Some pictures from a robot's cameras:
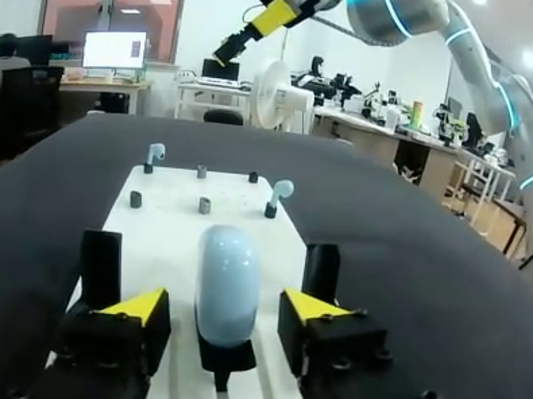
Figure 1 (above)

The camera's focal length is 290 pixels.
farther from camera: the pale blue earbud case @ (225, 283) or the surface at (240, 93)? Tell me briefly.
the surface at (240, 93)

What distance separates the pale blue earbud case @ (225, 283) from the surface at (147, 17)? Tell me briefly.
My estimate is 2.88 meters.

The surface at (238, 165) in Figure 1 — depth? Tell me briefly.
Depth: 0.40 meters.

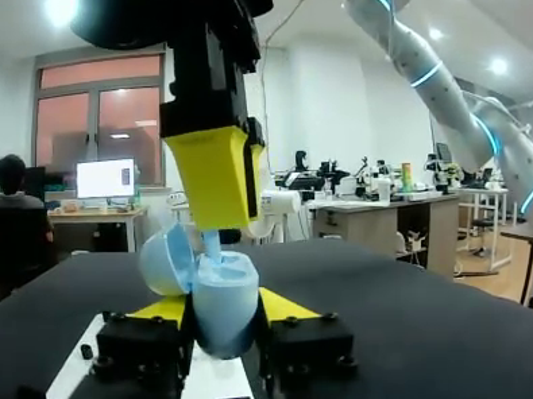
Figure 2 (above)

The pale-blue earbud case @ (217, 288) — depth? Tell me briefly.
I'd estimate 0.09 meters.

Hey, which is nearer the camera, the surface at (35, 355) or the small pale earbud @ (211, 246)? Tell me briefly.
The small pale earbud @ (211, 246) is closer.

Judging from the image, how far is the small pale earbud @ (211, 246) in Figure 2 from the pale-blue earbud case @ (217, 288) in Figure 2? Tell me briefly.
It's about 0.02 meters.

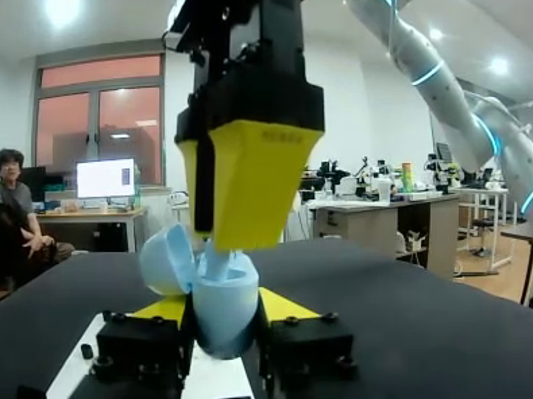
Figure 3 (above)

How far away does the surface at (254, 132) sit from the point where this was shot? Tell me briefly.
I'd estimate 0.06 meters.

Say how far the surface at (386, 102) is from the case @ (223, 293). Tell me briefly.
I get 3.51 meters.

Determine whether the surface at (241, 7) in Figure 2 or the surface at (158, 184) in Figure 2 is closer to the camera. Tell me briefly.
The surface at (241, 7) in Figure 2 is in front.

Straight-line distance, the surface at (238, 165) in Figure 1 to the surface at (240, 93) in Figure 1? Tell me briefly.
1.73 meters

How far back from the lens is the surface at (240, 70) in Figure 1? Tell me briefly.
2.43 meters or so.

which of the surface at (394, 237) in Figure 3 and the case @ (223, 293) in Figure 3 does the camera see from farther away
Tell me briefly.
The surface at (394, 237) in Figure 3 is the more distant one.

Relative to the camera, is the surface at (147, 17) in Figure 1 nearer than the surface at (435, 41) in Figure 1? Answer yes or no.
yes

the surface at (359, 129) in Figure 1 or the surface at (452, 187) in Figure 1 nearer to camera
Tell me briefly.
The surface at (359, 129) in Figure 1 is nearer.

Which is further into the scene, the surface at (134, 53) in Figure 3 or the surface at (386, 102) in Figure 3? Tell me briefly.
The farther one is the surface at (386, 102) in Figure 3.

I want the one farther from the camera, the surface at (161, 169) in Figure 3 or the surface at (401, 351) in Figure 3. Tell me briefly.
The surface at (161, 169) in Figure 3 is more distant.

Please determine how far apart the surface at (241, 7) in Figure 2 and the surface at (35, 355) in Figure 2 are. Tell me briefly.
Somewhere around 0.33 meters.

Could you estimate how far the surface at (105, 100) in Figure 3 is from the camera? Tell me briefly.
It's 2.49 meters away.

